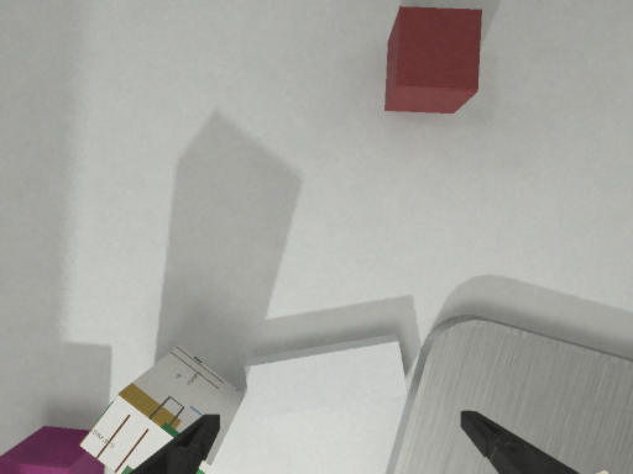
* **the box at pixel (161, 411) → the cube at pixel (433, 59) length:** 271 mm
* **depth at the box at pixel (161, 411):** 239 mm
* **foreground pick, the cube at pixel (433, 59) vs the spot at (142, 278):** the cube at pixel (433, 59)
* **the spot at (590, 298) / the spot at (84, 83) distance:** 425 mm
